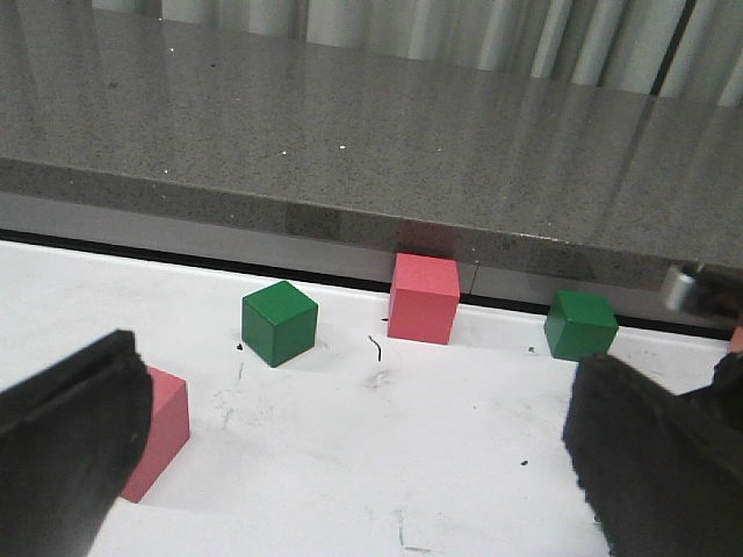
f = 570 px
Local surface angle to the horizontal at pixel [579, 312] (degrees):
2
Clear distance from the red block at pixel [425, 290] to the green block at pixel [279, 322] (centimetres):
7.0
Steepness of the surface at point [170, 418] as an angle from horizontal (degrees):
89
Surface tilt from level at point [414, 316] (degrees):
88
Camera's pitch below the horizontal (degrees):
35
